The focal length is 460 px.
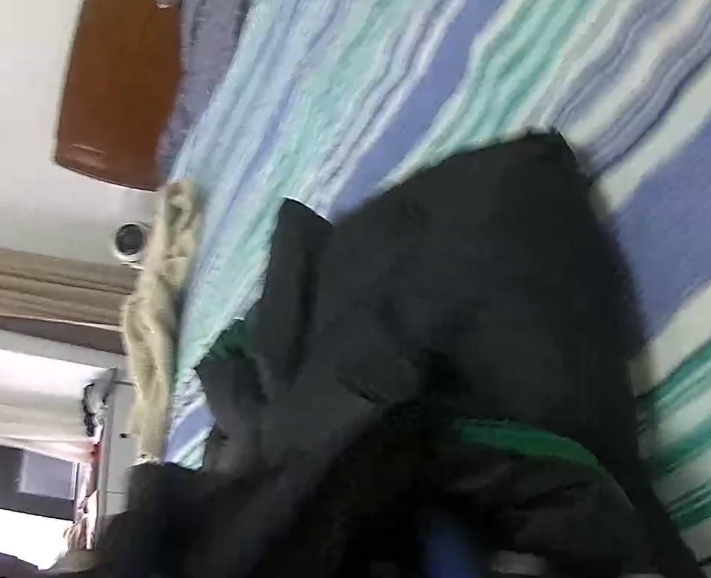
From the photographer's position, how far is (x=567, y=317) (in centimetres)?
13.2

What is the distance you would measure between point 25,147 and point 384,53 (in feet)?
6.478

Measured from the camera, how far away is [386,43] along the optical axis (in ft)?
1.211

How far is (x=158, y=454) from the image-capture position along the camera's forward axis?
0.710m

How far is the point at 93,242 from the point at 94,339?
51.3 cm

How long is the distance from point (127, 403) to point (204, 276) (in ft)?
5.466

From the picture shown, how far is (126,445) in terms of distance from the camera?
76.52 inches

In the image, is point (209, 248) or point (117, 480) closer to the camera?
point (209, 248)

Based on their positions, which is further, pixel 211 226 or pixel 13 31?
pixel 13 31

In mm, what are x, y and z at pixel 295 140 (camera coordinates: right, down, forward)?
(-68, -179, 533)

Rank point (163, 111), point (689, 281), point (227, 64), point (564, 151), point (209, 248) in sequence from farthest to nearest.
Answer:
point (163, 111), point (227, 64), point (209, 248), point (564, 151), point (689, 281)

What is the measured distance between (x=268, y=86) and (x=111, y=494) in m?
1.892

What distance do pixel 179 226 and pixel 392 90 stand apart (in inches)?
29.26

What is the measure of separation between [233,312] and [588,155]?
19.16 inches

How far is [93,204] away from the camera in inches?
76.98

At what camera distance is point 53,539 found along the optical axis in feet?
6.707

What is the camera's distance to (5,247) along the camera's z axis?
196.8 cm

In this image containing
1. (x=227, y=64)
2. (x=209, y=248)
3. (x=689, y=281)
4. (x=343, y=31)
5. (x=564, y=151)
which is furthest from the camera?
(x=227, y=64)

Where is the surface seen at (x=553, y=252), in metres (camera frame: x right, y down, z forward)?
(0.066, -0.013, 0.144)

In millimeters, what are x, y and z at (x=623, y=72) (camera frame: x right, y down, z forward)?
(116, -95, 159)

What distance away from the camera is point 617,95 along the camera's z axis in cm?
16.2

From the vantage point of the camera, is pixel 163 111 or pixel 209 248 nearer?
pixel 209 248

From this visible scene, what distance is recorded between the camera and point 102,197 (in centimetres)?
194.9
